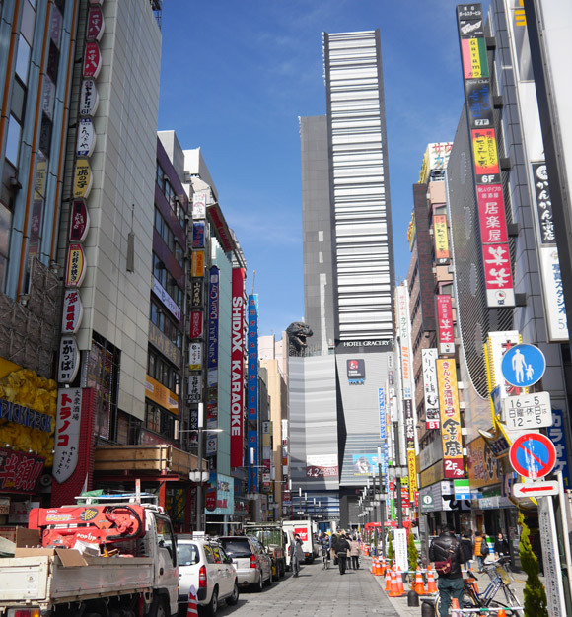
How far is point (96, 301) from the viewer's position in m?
29.8

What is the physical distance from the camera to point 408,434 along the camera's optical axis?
7306cm

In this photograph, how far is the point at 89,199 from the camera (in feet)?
102

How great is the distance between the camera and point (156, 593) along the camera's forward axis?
39.9 feet

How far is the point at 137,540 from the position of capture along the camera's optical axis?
12094mm

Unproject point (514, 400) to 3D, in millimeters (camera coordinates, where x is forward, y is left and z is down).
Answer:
(9672, -3175, 1283)

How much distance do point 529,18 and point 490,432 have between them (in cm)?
2763

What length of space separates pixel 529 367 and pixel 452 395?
128ft

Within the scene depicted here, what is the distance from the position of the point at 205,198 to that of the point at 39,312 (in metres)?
30.9

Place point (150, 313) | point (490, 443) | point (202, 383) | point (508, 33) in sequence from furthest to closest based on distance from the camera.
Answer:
1. point (202, 383)
2. point (150, 313)
3. point (490, 443)
4. point (508, 33)

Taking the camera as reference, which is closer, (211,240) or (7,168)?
(7,168)

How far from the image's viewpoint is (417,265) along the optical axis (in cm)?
6538

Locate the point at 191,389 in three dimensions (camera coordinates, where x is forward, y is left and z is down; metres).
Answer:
(49.91, 6.76, 5.84)

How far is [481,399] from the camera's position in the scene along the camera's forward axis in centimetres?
4047

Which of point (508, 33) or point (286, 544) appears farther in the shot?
point (286, 544)

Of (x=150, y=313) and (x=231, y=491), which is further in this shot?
(x=231, y=491)

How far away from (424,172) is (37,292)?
4502 centimetres

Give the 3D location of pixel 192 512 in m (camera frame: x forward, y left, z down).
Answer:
(47.34, 6.35, 13.87)

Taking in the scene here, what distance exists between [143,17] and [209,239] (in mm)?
21009

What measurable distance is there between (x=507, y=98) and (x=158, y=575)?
24.9 metres

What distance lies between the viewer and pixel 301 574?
3569 cm

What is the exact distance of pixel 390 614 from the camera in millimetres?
16703

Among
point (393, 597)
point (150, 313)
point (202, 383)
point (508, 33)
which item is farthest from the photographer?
point (202, 383)
